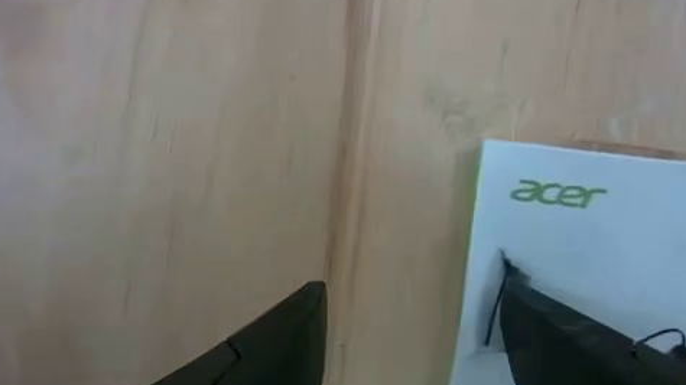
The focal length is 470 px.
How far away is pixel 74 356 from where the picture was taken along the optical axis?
13.4cm

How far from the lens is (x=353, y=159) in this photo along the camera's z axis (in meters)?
0.13

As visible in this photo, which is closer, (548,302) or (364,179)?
(548,302)

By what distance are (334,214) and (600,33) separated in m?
0.09

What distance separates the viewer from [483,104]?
0.13 metres

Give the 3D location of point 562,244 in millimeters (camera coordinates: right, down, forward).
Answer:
(52, 12, 106)

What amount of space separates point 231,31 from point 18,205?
0.255 feet

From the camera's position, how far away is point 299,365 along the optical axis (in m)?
0.08

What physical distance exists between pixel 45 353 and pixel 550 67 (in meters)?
0.16

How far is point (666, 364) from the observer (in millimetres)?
63

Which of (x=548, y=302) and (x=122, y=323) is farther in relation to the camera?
(x=122, y=323)

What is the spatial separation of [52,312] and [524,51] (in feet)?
0.50

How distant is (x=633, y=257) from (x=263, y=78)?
0.346 feet

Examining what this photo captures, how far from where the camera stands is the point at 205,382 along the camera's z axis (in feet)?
0.20

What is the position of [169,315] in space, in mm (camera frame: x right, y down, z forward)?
(-48, 35, 132)

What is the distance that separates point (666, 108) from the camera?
4.99 inches

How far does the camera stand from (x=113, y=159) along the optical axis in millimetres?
135

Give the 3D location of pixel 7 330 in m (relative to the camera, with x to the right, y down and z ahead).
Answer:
(-0.094, 0.039, 0.135)

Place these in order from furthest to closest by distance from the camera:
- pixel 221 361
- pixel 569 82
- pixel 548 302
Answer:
pixel 569 82
pixel 548 302
pixel 221 361

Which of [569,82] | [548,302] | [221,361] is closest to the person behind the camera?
[221,361]

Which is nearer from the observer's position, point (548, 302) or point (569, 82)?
point (548, 302)

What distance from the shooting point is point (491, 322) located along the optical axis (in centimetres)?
11.1
